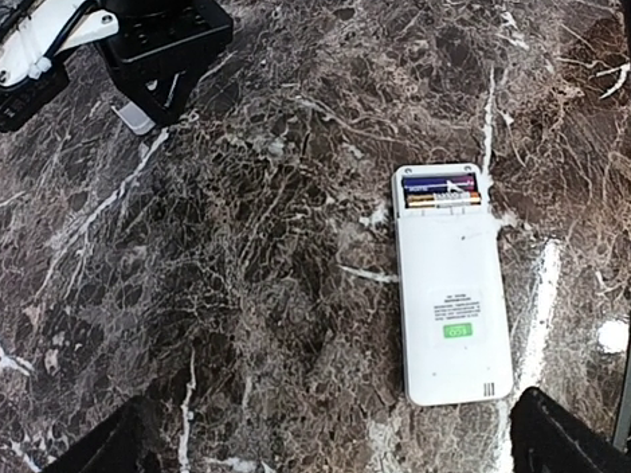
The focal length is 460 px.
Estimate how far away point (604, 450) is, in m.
0.060
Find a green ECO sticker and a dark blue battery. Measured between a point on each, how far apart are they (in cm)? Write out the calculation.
Green ECO sticker: pixel (454, 331), depth ~ 21.8 cm
Dark blue battery: pixel (412, 183), depth ~ 26.4 cm
Offset in the image plane ~ 7.5 cm
Depth offset = 26.4 - 21.8 = 4.6 cm
Distance = sqrt(offset in the image plane**2 + depth offset**2) = sqrt(7.5**2 + 4.6**2) = 8.8 cm
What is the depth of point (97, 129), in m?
0.318
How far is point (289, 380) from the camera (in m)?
0.229
